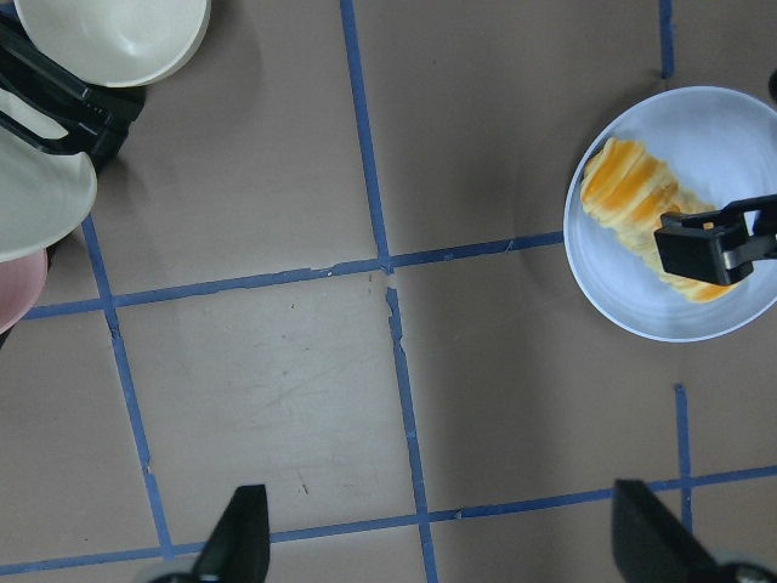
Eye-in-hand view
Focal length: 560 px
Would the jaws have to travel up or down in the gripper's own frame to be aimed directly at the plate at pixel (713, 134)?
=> You'd move up.
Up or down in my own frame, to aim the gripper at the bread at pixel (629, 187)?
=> It's up.
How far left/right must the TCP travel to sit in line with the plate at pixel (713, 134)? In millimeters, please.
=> From here, 242mm right.
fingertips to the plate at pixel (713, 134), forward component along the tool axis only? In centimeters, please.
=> It's 31.0cm.
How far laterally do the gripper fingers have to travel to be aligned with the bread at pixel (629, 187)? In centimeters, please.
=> 16.3cm right, approximately.
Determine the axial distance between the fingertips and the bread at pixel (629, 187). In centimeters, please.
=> Still 27.5cm.
